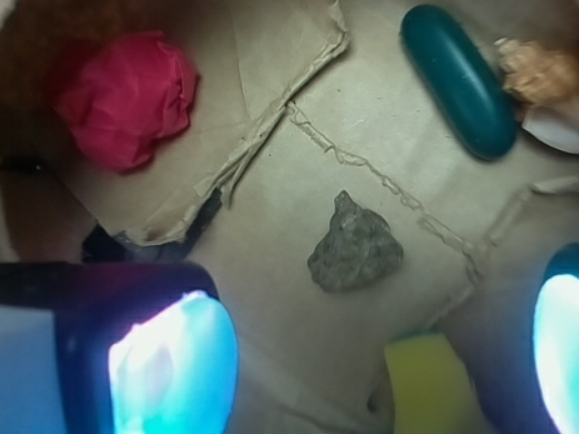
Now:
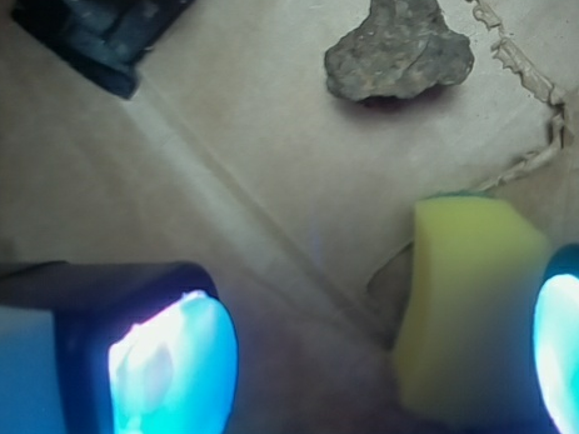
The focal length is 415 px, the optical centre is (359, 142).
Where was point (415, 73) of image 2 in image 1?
[367, 269]
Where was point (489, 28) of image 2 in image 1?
[413, 209]
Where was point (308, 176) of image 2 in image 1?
[312, 332]
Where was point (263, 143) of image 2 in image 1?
[276, 314]
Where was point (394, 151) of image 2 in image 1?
[367, 304]
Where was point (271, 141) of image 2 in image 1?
[282, 312]
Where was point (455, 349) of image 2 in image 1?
out of view
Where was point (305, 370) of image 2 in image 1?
out of view
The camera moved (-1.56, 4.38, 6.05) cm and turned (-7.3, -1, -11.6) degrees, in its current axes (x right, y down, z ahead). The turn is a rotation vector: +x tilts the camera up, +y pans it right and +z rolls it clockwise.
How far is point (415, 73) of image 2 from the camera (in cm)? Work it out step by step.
In image 1: (367, 269)
Lens distortion: small
Corrected for the turn = (367, 269) rotated by (7.3, 1, 11.6) degrees = (354, 213)
Disparity in y = 213 - 73 = 140 px
Pixels from centre = 213 - 142 = 71 px
Depth = (focal length * move down - pixels from centre * move ahead) / disparity = (415 * 4.38 - 71 * 6.05) / 140 = (1817.7 - 429.55) / 140 = 1388.15 / 140 = 9.9 cm
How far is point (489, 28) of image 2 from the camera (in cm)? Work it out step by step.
In image 1: (413, 209)
Lens distortion: small
Corrected for the turn = (413, 209) rotated by (7.3, 1, 11.6) degrees = (410, 166)
Disparity in y = 166 - 28 = 138 px
Pixels from centre = 166 - 142 = 24 px
Depth = (focal length * move down - pixels from centre * move ahead) / disparity = (415 * 4.38 - 24 * 6.05) / 138 = (1817.7 - 145.2) / 138 = 1672.5 / 138 = 12.1 cm
